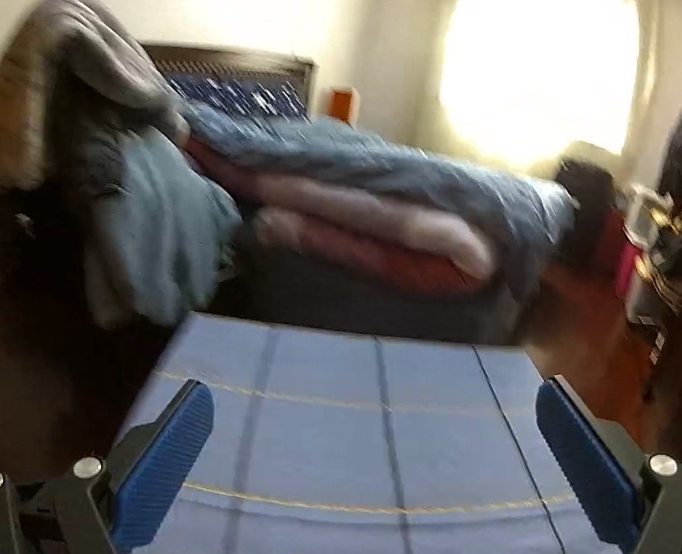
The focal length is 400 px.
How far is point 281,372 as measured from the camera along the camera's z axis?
53.9 cm

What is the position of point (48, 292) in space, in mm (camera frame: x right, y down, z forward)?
(-999, 58, 1096)

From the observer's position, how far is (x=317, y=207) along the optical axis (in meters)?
0.867

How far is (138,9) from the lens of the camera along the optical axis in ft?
5.269

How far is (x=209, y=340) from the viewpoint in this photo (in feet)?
1.897

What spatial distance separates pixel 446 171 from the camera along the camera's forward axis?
759 mm

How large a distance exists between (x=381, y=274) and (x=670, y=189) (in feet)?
4.987

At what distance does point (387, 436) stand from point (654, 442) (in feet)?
3.878

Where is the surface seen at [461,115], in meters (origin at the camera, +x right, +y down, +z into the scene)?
(0.971, -1.330, 3.001)

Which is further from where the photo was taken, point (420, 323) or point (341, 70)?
point (341, 70)

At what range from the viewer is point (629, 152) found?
232.8 cm

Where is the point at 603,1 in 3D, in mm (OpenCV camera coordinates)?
(1962, -2132, 2030)

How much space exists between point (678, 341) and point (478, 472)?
4.234 ft

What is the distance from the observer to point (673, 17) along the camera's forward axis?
1.751 m

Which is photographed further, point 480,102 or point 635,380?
point 480,102

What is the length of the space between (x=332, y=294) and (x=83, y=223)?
537 millimetres

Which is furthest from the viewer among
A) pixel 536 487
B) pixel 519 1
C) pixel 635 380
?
pixel 519 1

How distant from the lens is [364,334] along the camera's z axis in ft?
2.795

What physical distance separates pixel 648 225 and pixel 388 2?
9.457 ft

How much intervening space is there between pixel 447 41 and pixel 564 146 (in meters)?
1.309

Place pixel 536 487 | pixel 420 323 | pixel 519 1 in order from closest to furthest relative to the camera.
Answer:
pixel 536 487
pixel 420 323
pixel 519 1

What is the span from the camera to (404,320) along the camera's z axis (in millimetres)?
795

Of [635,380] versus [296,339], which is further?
[635,380]
